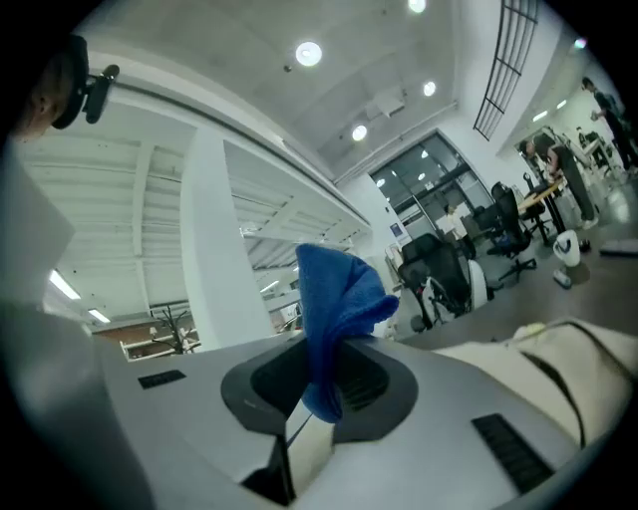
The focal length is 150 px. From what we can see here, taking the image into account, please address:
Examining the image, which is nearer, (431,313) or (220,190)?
(220,190)

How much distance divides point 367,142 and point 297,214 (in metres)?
4.666

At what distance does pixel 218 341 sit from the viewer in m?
0.367

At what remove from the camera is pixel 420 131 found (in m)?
4.047

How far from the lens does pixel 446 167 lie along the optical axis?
4008 millimetres

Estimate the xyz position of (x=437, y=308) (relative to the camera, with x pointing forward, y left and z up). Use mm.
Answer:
(783, -722, -331)

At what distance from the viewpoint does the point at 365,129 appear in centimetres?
381.3

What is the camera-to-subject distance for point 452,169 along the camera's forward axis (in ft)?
12.744

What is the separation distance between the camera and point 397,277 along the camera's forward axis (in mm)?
4899

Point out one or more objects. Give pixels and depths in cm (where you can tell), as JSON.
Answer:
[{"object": "backpack", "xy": [563, 364]}, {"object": "cloth", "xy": [334, 299], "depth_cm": 9.4}]

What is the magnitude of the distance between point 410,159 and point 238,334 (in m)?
6.839

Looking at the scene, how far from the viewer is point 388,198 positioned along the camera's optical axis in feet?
17.228

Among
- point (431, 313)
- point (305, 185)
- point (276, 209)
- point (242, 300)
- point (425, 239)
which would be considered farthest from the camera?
point (276, 209)

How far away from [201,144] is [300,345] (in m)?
1.185

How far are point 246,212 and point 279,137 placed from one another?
2.629 m

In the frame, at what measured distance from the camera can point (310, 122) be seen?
378.6cm

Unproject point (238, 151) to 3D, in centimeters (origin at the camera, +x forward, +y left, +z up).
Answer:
(100.8, 69.4, 86.6)

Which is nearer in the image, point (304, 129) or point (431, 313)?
point (431, 313)
